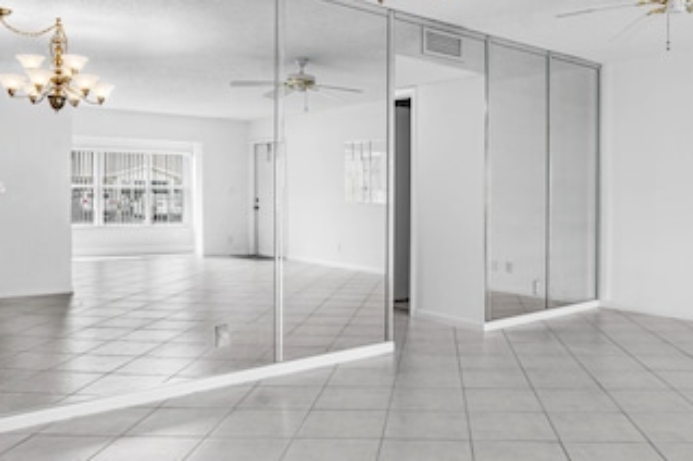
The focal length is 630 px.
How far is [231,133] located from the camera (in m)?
6.40

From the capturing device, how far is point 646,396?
3.73 meters

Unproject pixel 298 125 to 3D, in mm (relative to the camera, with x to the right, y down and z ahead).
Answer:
(-318, -763, 4580)

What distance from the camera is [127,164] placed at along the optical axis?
9782 millimetres

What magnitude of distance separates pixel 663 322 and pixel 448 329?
2.14 meters

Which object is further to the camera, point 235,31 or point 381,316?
point 381,316

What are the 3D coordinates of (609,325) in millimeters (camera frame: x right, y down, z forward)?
(2524, 902, 5784)

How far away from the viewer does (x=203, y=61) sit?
16.1ft

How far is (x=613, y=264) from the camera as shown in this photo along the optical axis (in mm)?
6595

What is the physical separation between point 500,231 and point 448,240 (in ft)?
1.70

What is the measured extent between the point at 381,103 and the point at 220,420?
8.75 feet

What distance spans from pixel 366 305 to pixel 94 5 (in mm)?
3590

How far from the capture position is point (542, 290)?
6.09 metres

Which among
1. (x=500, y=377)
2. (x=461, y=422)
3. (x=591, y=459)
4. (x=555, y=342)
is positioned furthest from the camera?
(x=555, y=342)

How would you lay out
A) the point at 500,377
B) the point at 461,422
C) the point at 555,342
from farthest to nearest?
the point at 555,342 > the point at 500,377 > the point at 461,422

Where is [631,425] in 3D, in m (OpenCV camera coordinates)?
(1.54, 1.05, 3.27)

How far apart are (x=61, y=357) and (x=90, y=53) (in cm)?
199

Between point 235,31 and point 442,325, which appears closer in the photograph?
point 235,31

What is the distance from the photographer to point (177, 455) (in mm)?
3122

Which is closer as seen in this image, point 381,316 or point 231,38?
point 231,38

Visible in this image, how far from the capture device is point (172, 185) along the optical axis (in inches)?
393

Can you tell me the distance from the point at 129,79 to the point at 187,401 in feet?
7.99

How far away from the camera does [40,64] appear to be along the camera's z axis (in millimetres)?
3701
